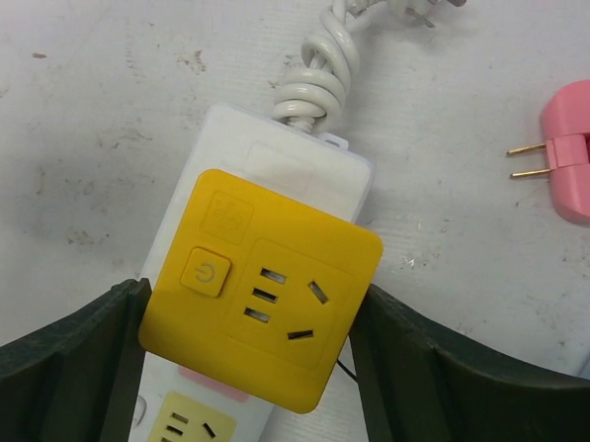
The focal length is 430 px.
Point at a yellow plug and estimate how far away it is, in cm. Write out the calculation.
Position in the image: (270, 267)
Opposite edges: (168, 254), (349, 328)
Size in pixels = √((349 − 168)² + (328 − 254)²) = 196 px
Actual size ≈ 5.6 cm
Distance from the camera = focal length × actual size / size in pixels = 430 × 5.6 / 196 = 12.3 cm
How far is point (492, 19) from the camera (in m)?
0.225
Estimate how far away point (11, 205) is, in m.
0.296
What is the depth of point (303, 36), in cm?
25.3
